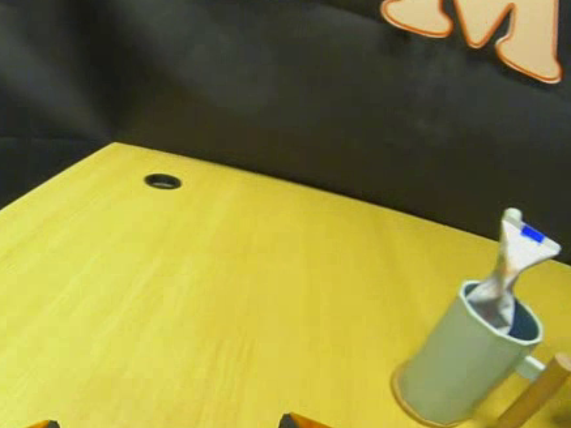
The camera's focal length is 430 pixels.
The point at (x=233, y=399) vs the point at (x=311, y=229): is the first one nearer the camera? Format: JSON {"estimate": true}
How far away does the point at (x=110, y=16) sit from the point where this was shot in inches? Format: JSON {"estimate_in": 20.4}
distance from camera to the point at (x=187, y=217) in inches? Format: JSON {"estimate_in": 18.3}
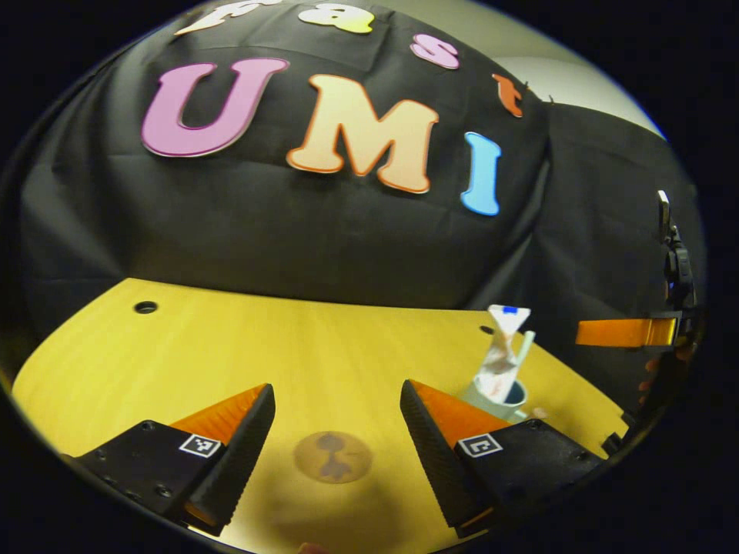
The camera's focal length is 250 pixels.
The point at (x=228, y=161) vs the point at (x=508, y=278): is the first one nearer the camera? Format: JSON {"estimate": true}
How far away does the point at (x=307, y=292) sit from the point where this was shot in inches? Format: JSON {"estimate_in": 22.0}
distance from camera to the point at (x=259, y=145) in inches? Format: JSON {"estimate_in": 15.3}
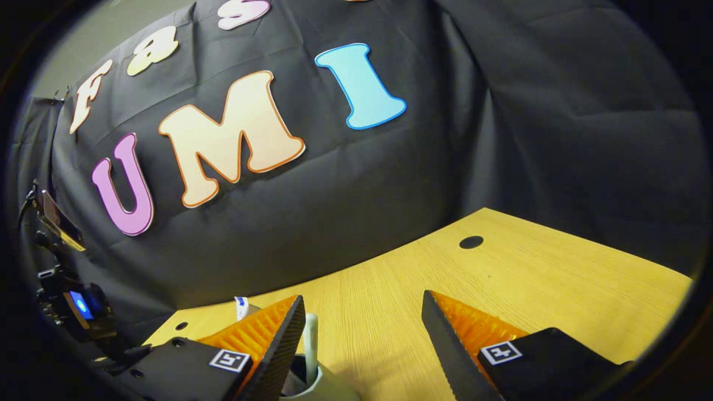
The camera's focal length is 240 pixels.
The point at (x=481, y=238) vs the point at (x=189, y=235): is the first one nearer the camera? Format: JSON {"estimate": true}
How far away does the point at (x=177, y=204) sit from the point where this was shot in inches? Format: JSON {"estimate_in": 20.2}
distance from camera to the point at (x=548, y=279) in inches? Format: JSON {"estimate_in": 9.0}
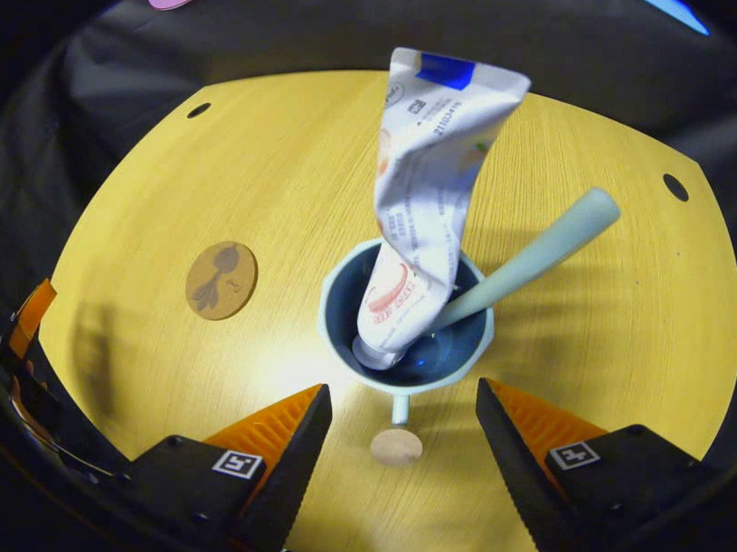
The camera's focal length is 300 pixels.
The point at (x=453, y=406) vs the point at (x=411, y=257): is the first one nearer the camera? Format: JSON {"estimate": false}
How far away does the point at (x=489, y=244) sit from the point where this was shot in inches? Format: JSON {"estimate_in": 8.7}
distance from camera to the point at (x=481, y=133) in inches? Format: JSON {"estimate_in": 2.4}
